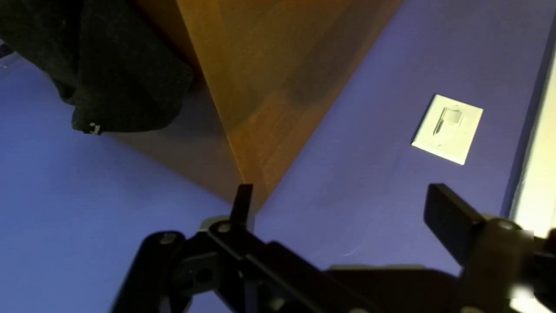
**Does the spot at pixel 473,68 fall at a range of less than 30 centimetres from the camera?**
no

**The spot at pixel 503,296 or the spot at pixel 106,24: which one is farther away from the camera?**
the spot at pixel 106,24

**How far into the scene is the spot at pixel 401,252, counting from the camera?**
roughly 41.0 centimetres

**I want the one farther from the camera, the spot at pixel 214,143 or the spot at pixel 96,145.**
the spot at pixel 96,145

